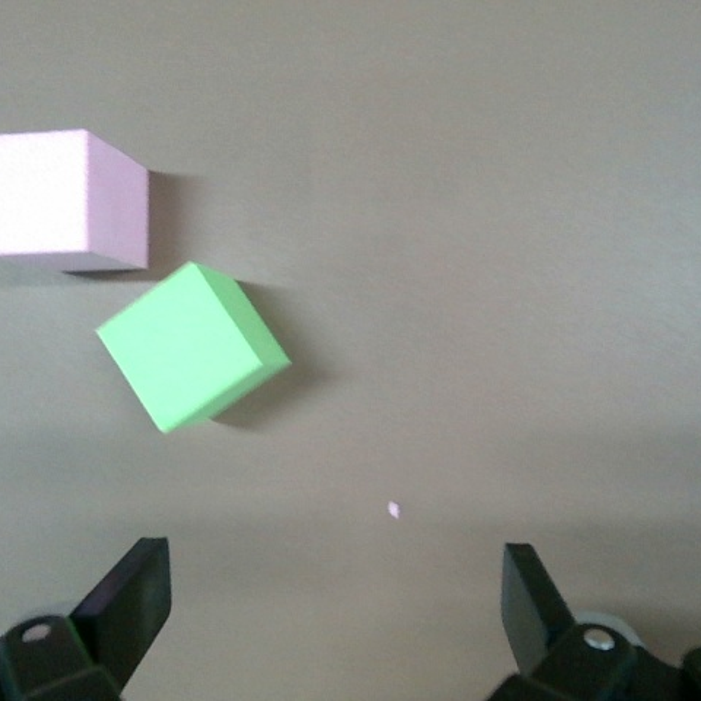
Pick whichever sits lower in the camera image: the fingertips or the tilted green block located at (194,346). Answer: The fingertips.
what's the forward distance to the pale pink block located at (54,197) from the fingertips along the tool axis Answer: Around 123 mm.
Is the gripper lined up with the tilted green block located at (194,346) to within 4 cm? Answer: No.
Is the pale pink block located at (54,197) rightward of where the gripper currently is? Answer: No.
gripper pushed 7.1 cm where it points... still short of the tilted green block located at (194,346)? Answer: Yes.
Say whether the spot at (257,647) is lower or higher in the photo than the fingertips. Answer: Lower.
